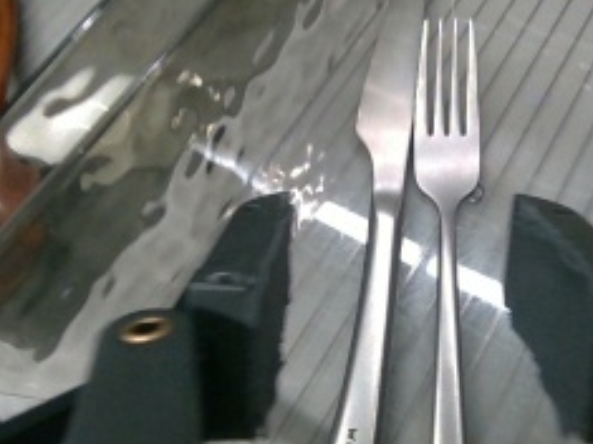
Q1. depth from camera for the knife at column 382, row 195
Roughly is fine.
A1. Around 0.19 meters.

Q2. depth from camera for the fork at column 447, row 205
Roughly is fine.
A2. Around 0.18 meters.

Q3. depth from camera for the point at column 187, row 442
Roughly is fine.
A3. Around 0.05 meters.

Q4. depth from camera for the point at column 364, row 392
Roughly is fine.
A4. Around 0.17 meters.

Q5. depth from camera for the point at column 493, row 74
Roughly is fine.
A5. Around 0.20 meters.

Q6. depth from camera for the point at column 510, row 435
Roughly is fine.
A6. Around 0.16 meters.

